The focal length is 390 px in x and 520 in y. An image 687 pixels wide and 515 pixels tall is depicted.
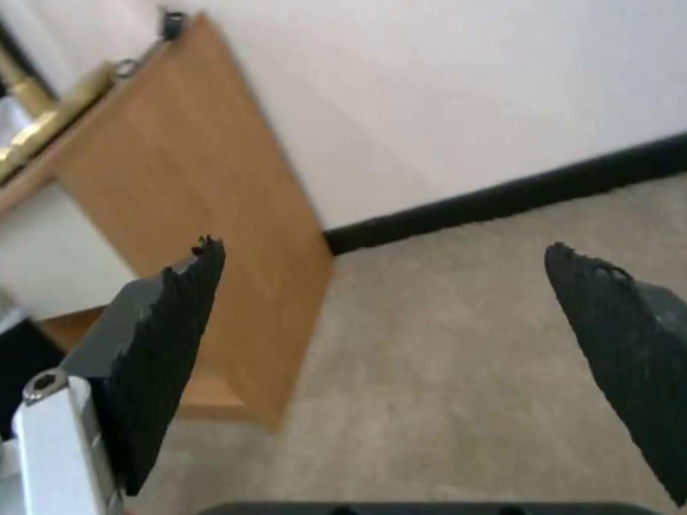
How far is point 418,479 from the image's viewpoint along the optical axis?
48.3 cm

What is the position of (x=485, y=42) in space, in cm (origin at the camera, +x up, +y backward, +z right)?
(22.0, -51.1, 19.4)

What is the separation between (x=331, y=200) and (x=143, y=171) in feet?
1.197

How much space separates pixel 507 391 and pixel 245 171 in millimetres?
475

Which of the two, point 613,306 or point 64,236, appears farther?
point 64,236

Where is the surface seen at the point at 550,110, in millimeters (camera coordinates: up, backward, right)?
(158, -538, 297)

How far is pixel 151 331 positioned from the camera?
0.085 metres

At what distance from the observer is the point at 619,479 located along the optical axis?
37.8 cm

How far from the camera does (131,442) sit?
77 mm

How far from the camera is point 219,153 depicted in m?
0.607

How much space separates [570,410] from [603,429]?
3.5 centimetres

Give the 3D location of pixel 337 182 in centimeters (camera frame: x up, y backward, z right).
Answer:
(11.1, -74.7, -1.2)

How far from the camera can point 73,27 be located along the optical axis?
2.352 feet

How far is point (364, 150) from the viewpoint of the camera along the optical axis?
2.237 feet

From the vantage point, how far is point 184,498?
66.7 centimetres

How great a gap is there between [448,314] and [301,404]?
0.274 meters

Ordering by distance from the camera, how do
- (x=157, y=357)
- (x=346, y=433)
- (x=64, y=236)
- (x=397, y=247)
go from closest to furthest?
(x=157, y=357)
(x=64, y=236)
(x=346, y=433)
(x=397, y=247)

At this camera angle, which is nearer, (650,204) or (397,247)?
(650,204)

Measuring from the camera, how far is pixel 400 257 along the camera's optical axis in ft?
2.437

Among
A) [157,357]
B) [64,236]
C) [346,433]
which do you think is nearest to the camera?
[157,357]

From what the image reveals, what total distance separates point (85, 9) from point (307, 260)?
52.4 centimetres

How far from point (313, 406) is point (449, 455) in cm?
24.6

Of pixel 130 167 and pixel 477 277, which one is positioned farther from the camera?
pixel 477 277
